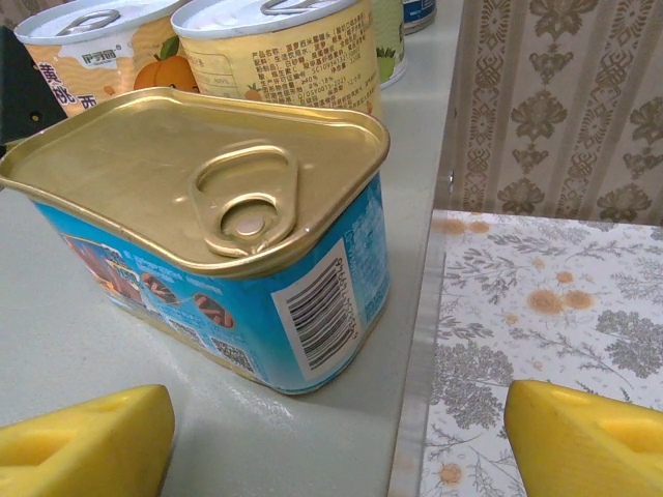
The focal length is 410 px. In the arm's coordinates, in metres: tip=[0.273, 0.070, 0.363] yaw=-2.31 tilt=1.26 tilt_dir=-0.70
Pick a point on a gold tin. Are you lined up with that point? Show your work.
Gold tin: pixel (207, 207)
Going straight down, the gripper lands at: (339, 402)
Offset right in the picture ≈ -0.018 m
Offset up in the picture ≈ 0.016 m
Picture right, in the arm's axes = (cos(yaw), sin(yaw)) = (cos(-2.31), sin(-2.31)) = (-0.674, -0.739)
Picture up, in the arm's axes = (-sin(yaw), cos(yaw)) = (0.739, -0.674)
Move = offset right × picture right + offset up × picture up = -0.018 × (-0.674, -0.739) + 0.016 × (0.739, -0.674) = (0.024, 0.003) m
Target = tip + move = (0.273, 0.070) + (0.024, 0.003) = (0.297, 0.073) m
Distance to move = √(0.024² + 0.003²) = 0.024 m
Lined up (within 0.02 m)? 0.024 ≥ 0.02, so no
